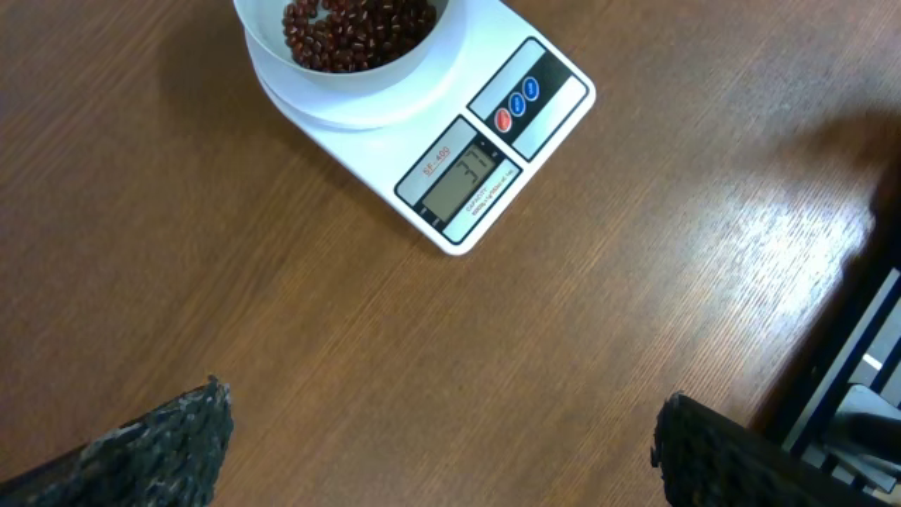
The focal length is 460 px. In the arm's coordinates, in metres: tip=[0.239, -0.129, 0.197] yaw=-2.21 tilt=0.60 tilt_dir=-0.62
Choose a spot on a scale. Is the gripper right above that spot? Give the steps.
Scale: pixel (445, 140)
Where the gripper would land: (453, 350)
Error right in the picture ≈ -0.006 m
Error up in the picture ≈ 0.135 m
Picture right, in the arm's axes = (cos(yaw), sin(yaw)) = (cos(-2.21), sin(-2.21)) = (-0.597, -0.803)
Picture up, in the arm's axes = (-sin(yaw), cos(yaw)) = (0.803, -0.597)
Move = error right * picture right + error up * picture up = -0.006 * (-0.597, -0.803) + 0.135 * (0.803, -0.597) = (0.112, -0.076) m
Target = tip + move = (0.239, -0.129) + (0.112, -0.076) = (0.351, -0.205) m
Distance to move = sqrt(0.112^2 + (-0.076)^2) = 0.135 m
Lined up (within 0.02 m)? 0.135 >= 0.02, so no
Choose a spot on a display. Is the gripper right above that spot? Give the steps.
Display: pixel (465, 176)
Where the gripper would land: (453, 350)
Error right in the picture ≈ 0.007 m
Error up in the picture ≈ 0.111 m
Picture right, in the arm's axes = (cos(yaw), sin(yaw)) = (cos(-2.21), sin(-2.21)) = (-0.597, -0.803)
Picture up, in the arm's axes = (-sin(yaw), cos(yaw)) = (0.803, -0.597)
Move = error right * picture right + error up * picture up = 0.007 * (-0.597, -0.803) + 0.111 * (0.803, -0.597) = (0.085, -0.072) m
Target = tip + move = (0.239, -0.129) + (0.085, -0.072) = (0.324, -0.201) m
Distance to move = sqrt(0.085^2 + (-0.072)^2) = 0.111 m
Lined up (within 0.02 m)? 0.111 >= 0.02, so no
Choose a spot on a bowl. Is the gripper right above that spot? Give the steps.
Bowl: pixel (352, 85)
Where the gripper would land: (453, 350)
Error right in the picture ≈ -0.056 m
Error up in the picture ≈ 0.147 m
Picture right, in the arm's axes = (cos(yaw), sin(yaw)) = (cos(-2.21), sin(-2.21)) = (-0.597, -0.803)
Picture up, in the arm's axes = (-sin(yaw), cos(yaw)) = (0.803, -0.597)
Move = error right * picture right + error up * picture up = -0.056 * (-0.597, -0.803) + 0.147 * (0.803, -0.597) = (0.151, -0.043) m
Target = tip + move = (0.239, -0.129) + (0.151, -0.043) = (0.390, -0.172) m
Distance to move = sqrt(0.151^2 + (-0.043)^2) = 0.157 m
Lined up (within 0.02 m)? 0.157 >= 0.02, so no
